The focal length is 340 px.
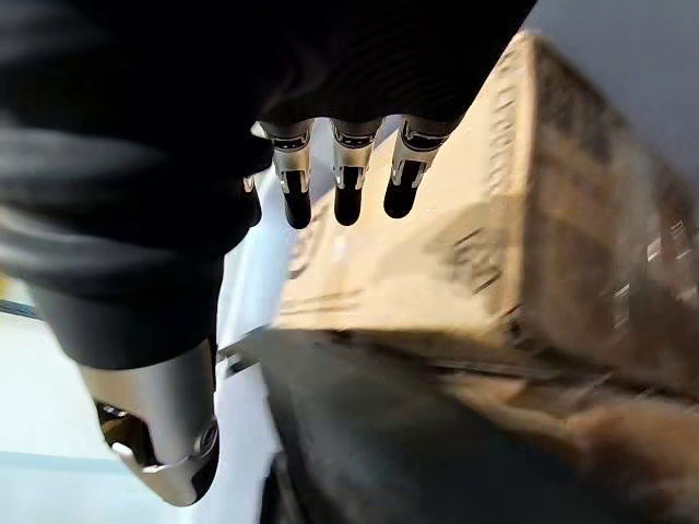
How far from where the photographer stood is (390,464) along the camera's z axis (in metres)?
0.114

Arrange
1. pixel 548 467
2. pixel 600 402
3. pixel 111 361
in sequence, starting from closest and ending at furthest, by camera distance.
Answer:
1. pixel 111 361
2. pixel 548 467
3. pixel 600 402

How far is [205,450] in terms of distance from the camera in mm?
90

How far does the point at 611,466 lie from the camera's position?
11.8cm

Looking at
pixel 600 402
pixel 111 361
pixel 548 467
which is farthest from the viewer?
pixel 600 402

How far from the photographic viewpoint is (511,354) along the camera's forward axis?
5.26 inches

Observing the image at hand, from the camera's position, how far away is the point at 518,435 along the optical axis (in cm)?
11.3

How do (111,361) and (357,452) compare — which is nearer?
(111,361)

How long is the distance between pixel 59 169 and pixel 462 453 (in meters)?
0.117

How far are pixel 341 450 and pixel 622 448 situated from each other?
10.0 centimetres

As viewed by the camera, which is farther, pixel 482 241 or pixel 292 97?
pixel 482 241

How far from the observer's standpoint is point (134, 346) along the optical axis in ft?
0.209

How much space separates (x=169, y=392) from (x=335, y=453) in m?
0.078

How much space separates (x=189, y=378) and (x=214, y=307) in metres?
0.017

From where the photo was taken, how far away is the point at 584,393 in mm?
136

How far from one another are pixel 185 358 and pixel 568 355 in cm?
13.7

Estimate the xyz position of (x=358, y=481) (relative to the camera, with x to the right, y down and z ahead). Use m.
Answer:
(0.009, 0.070, 0.119)

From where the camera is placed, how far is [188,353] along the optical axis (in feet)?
0.232

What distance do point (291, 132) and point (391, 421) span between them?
105mm

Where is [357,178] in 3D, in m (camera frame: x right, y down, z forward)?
(0.010, -0.042, 0.144)

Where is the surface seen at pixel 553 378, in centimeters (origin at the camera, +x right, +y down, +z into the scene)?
(8.6, 3.9, 13.5)

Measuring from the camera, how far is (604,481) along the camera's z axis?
4.49 inches

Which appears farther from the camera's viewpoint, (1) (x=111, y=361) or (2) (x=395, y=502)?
(2) (x=395, y=502)
